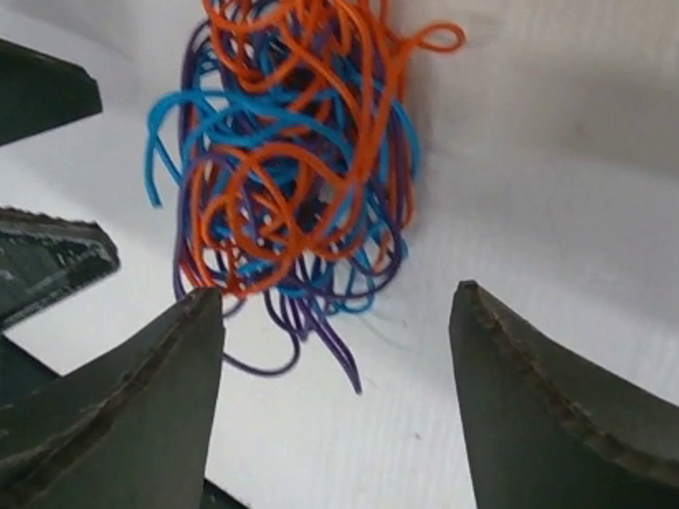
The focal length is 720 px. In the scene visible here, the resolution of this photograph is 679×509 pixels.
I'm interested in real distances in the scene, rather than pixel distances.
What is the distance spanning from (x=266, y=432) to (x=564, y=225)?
0.452ft

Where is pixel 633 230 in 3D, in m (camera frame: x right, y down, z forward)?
(0.069, -0.006, 0.167)

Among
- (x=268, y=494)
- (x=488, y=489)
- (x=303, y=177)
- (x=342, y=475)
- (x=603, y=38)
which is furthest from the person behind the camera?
(x=268, y=494)

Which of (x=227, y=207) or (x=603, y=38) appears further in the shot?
(x=227, y=207)

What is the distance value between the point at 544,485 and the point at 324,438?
0.558 feet

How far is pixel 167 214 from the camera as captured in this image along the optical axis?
0.259m

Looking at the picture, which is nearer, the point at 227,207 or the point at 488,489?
the point at 488,489

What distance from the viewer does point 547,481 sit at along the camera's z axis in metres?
0.081

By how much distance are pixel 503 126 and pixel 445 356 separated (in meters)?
0.069

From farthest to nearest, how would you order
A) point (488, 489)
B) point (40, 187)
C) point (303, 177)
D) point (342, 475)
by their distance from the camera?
point (40, 187) → point (342, 475) → point (303, 177) → point (488, 489)

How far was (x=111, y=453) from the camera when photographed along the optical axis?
0.077 meters

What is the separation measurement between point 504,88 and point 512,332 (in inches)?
3.24

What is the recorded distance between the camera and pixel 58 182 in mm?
292

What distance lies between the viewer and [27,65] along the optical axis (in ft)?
0.739

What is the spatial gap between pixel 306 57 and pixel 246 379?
0.129 metres

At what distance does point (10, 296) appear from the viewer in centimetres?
16.7

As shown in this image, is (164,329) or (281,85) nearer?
(164,329)

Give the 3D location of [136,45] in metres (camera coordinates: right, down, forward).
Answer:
(-0.071, -0.073, 0.244)

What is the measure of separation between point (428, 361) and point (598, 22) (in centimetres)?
10.5

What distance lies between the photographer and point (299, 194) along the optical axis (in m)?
0.183

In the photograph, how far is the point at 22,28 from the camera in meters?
0.277

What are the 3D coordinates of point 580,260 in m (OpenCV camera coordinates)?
(0.060, 0.001, 0.176)

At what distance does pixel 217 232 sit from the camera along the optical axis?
0.193 m
